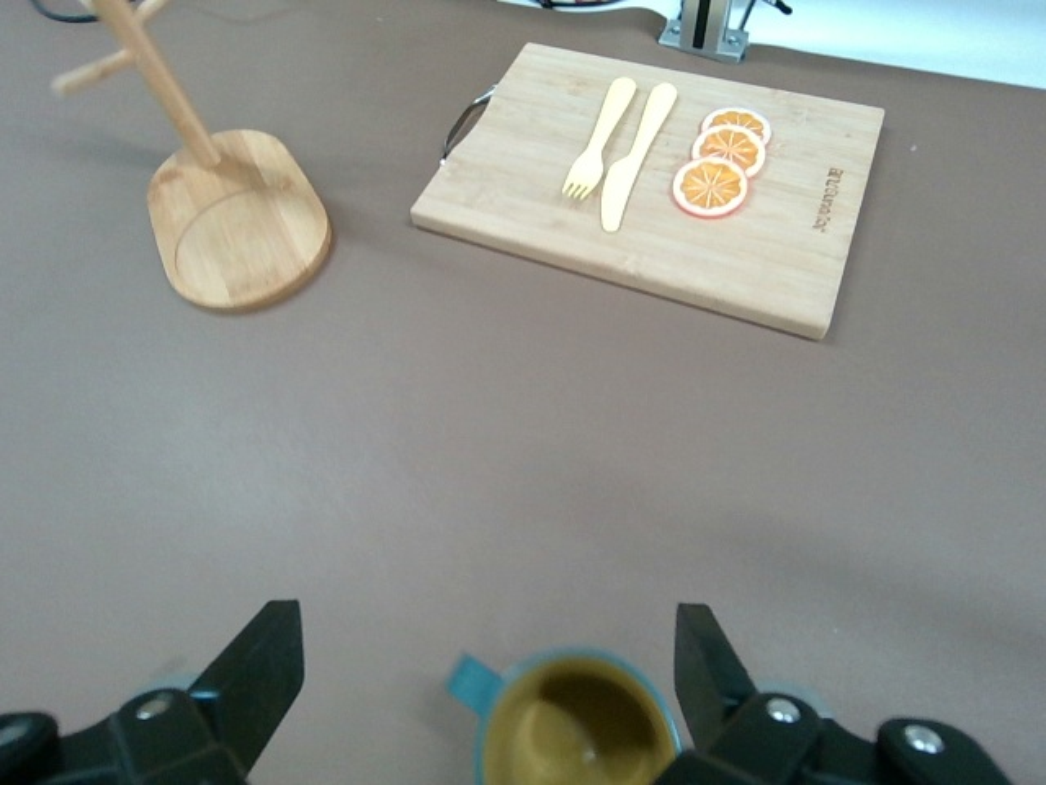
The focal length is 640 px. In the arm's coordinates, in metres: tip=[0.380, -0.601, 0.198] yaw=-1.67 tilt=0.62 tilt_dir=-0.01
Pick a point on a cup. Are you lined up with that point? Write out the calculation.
Cup: at (572, 715)
Spot straight below the gripper: (525, 688)
Offset right in the image ~ 0.019 m
Offset up in the image ~ -0.010 m
Image right, in the arm's axes = (cos(yaw), sin(yaw)) = (cos(-1.67), sin(-1.67)) = (-0.099, -0.995)
Image up, in the arm's axes = (-sin(yaw), cos(yaw)) = (0.995, -0.099)
Move = offset right * image right + offset up * image up = 0.019 * (-0.099, -0.995) + (-0.010) * (0.995, -0.099) = (-0.012, -0.018) m
New position = tip + move = (0.380, -0.601) + (-0.012, -0.018) = (0.368, -0.619) m
Length of the move = sqrt((-0.012)**2 + (-0.018)**2) = 0.022 m
Lined up (within 0.02 m)? 0.022 >= 0.02, so no
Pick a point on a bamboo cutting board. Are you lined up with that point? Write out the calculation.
Bamboo cutting board: at (764, 265)
Spot straight below the gripper: (525, 688)
Offset right in the image ~ 0.171 m
Offset up in the image ~ 0.280 m
Image right, in the arm's axes = (cos(yaw), sin(yaw)) = (cos(-1.67), sin(-1.67)) = (-0.099, -0.995)
Image up, in the arm's axes = (-sin(yaw), cos(yaw)) = (0.995, -0.099)
Move = offset right * image right + offset up * image up = 0.171 * (-0.099, -0.995) + 0.280 * (0.995, -0.099) = (0.262, -0.198) m
New position = tip + move = (0.380, -0.601) + (0.262, -0.198) = (0.642, -0.799) m
Length of the move = sqrt(0.262**2 + (-0.198)**2) = 0.328 m
Lined up (within 0.02 m)? 0.328 >= 0.02, so no
